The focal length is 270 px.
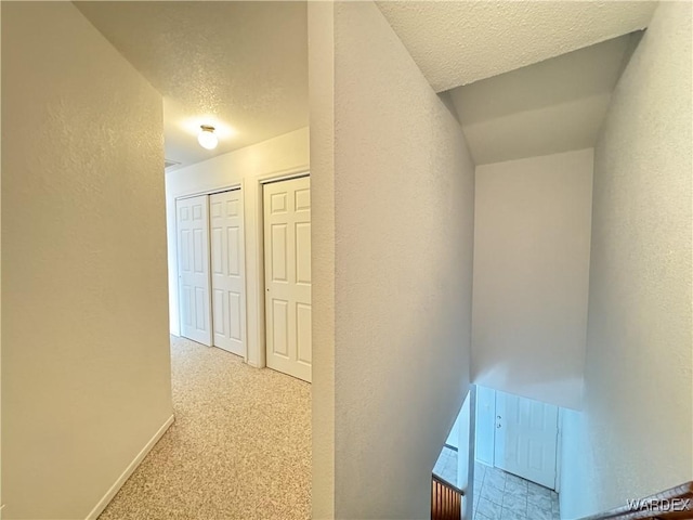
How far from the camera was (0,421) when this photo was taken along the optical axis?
949mm

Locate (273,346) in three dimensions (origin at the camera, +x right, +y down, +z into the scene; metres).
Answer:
(-0.77, 0.90, 2.84)

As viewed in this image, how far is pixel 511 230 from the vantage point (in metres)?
2.36

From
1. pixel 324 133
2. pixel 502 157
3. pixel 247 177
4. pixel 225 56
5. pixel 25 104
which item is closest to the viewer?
pixel 324 133

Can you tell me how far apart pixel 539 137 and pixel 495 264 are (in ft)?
3.47

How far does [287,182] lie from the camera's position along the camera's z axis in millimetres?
2621

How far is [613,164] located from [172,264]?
4589 mm

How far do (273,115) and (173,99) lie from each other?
68 centimetres

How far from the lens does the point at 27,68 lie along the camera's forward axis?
1.03 m

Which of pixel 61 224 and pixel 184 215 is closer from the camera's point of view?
pixel 61 224

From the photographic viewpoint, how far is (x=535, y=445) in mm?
4258

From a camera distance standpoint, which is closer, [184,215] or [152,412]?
[152,412]

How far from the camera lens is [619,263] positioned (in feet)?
4.17

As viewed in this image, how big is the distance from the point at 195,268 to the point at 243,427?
231 cm

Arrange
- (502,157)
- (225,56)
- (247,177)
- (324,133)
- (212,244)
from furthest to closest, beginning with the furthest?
(212,244) > (247,177) > (502,157) > (225,56) > (324,133)

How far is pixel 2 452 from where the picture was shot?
957 mm

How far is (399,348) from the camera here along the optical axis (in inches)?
47.4

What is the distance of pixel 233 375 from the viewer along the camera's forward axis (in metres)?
2.74

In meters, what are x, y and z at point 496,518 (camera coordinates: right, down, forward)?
(2.13, 3.67, 3.85)

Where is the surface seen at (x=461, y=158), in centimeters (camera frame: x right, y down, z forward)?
(85, -75, 200)

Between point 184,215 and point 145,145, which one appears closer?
point 145,145

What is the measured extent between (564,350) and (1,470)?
128 inches

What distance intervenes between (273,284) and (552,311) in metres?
2.52
